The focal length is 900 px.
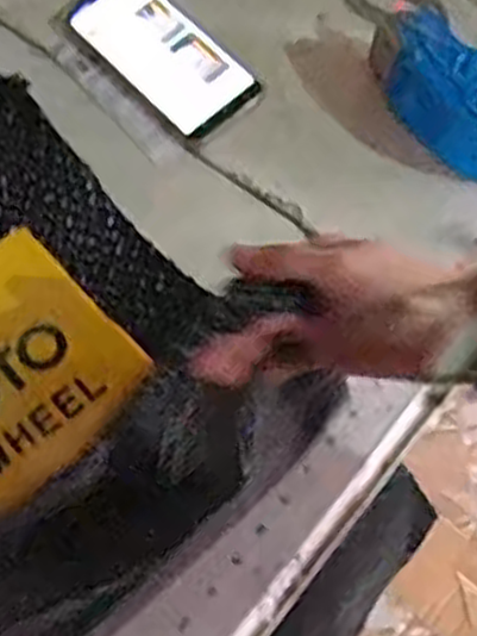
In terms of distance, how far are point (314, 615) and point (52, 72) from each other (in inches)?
21.03

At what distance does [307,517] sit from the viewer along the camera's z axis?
1.935 ft

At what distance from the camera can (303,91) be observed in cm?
72.3

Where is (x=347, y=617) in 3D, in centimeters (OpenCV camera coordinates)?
(10.4, 28.4, 84.8)

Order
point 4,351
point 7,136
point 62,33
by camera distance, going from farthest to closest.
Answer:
point 62,33 > point 7,136 > point 4,351

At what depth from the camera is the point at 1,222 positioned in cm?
64.7

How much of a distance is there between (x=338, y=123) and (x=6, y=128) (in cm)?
25.0

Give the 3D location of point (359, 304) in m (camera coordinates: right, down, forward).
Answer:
(0.054, -0.006, 0.408)

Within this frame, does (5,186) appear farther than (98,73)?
No

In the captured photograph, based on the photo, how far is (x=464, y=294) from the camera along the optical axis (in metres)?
0.404

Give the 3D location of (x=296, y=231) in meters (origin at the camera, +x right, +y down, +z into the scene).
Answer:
(0.043, -0.063, 0.671)

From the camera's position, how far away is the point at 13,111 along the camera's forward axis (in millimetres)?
668

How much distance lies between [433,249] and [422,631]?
2.643 ft

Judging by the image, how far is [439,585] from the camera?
131.9 cm

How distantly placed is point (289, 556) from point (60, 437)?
0.181 metres

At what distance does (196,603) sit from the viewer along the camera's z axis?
55.9 centimetres

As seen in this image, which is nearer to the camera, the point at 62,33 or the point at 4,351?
the point at 4,351

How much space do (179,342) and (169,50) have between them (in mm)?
249

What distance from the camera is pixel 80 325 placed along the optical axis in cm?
52.2

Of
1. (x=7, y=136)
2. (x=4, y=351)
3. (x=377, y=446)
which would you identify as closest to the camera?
(x=4, y=351)

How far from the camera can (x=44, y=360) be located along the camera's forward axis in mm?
513

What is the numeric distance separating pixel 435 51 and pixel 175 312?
263mm

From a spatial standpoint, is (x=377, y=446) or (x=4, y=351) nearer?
(x=4, y=351)
